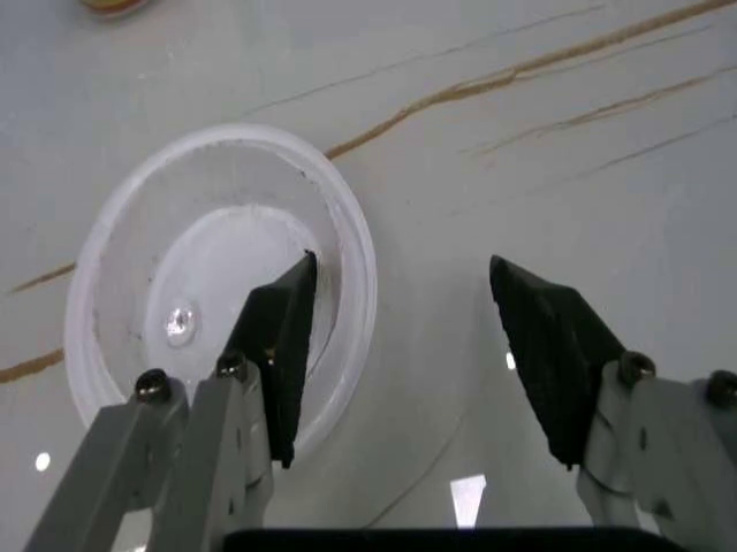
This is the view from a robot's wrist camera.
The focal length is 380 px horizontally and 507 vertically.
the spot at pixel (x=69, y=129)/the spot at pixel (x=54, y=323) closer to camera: The spot at pixel (x=54, y=323).
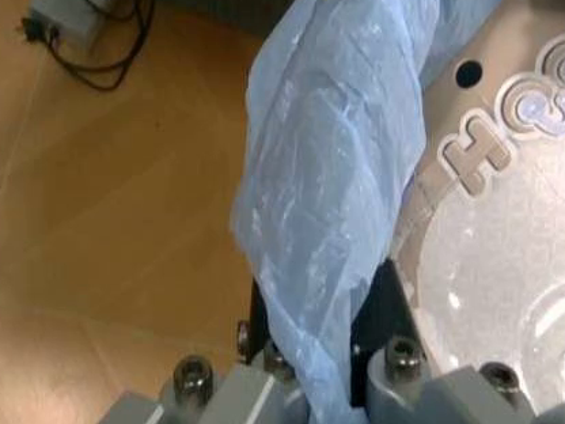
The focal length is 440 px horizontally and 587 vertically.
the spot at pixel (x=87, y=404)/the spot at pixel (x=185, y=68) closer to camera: The spot at pixel (x=87, y=404).
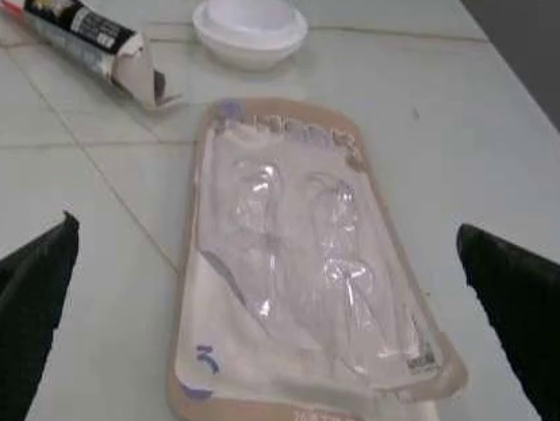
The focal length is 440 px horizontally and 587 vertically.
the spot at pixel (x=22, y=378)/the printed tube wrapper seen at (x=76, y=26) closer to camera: The spot at pixel (x=22, y=378).
